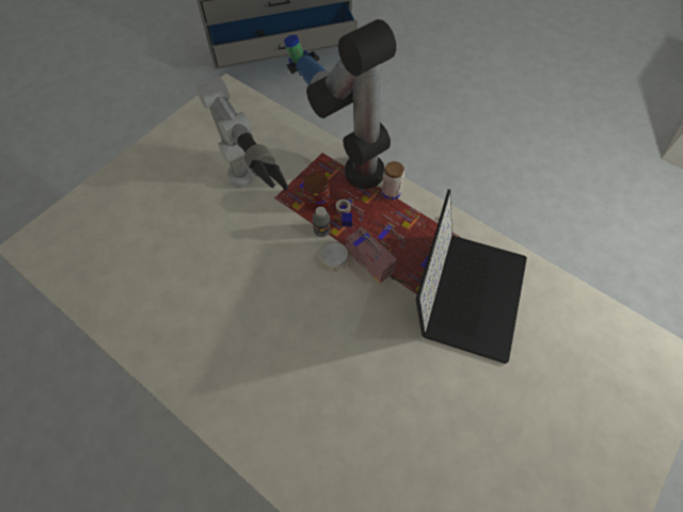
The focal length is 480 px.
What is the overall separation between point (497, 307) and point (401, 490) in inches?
21.92

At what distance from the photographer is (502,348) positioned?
1315 millimetres

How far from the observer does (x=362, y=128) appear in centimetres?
140.3

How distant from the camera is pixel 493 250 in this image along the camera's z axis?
4.819 ft

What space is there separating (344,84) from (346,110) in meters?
1.494

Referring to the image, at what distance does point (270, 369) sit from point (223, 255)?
39.1cm

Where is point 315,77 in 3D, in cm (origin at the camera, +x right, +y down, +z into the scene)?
(-7.6, -52.0, 140.4)

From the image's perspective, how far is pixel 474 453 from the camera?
119.4 cm

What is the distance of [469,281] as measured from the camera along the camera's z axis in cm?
141.5

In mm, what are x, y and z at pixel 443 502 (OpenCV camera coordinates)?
(241, 584, 1140)

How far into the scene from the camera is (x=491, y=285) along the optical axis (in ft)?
4.625

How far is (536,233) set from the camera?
92.26 inches

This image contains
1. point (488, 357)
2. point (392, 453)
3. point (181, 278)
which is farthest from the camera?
point (181, 278)

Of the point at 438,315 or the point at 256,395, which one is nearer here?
the point at 256,395

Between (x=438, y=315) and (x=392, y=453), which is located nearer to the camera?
(x=392, y=453)

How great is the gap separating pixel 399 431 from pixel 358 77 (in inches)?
36.16

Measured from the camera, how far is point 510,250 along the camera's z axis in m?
1.483
